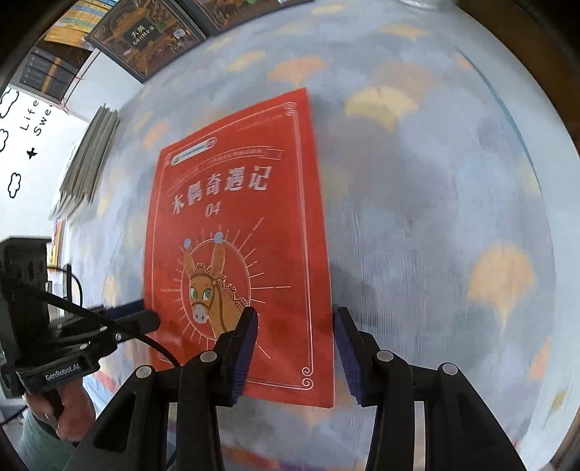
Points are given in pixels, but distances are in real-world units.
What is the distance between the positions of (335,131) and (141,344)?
266 mm

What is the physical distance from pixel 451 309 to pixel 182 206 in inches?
8.43

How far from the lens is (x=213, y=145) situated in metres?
0.172

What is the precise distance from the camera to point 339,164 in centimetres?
13.4

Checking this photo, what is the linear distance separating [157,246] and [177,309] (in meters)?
0.065

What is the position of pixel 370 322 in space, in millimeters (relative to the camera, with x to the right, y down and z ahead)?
(45, 38, 119)

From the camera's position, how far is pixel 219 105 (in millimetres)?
183

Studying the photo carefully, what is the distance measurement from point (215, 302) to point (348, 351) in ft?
0.329

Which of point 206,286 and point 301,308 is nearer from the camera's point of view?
point 301,308

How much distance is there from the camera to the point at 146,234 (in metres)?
0.195

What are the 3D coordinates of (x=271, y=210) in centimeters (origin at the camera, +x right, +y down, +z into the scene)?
(-1.3, -3.0, 14.2)

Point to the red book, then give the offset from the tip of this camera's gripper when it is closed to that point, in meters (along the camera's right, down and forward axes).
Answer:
[236,236], offset (-0.039, -0.050, 0.019)

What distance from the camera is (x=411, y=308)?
0.368 feet

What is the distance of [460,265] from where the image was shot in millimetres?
104

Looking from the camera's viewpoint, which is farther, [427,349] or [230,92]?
[230,92]

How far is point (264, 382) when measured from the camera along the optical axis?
131mm

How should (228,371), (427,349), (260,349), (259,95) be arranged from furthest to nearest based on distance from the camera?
(259,95)
(260,349)
(427,349)
(228,371)

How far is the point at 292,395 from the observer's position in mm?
125
